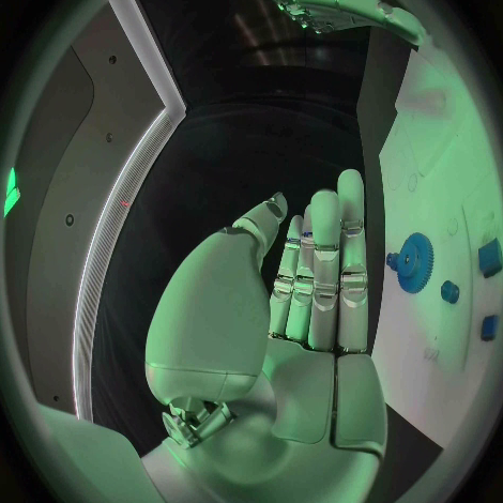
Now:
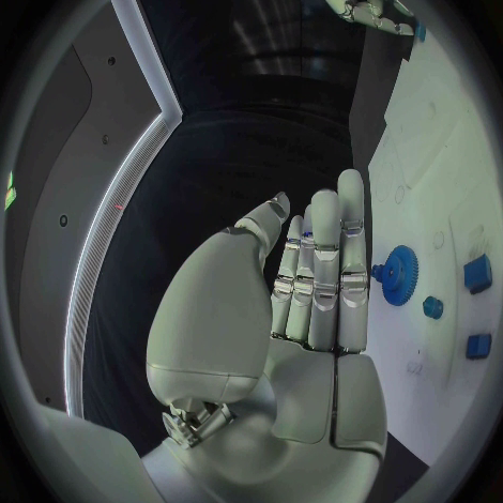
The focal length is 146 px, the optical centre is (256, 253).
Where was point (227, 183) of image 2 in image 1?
[234, 175]
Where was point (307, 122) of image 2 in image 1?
[313, 112]
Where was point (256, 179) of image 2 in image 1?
[263, 170]
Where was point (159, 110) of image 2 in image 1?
[163, 106]
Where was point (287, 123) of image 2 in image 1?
[293, 114]
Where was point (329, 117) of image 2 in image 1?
[335, 107]
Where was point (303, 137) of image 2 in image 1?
[309, 128]
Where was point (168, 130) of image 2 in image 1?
[172, 125]
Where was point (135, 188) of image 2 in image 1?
[140, 185]
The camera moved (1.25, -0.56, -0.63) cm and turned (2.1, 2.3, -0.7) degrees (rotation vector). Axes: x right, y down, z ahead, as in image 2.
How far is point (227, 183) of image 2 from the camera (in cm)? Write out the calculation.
Match in image 1: (234, 175)
Lens distortion: too large to triangulate
Depth by eye ≈ 82.8 cm
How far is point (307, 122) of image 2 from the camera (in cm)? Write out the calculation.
Match in image 1: (313, 112)
Lens distortion: too large to triangulate
Depth by eye ≈ 85.5 cm
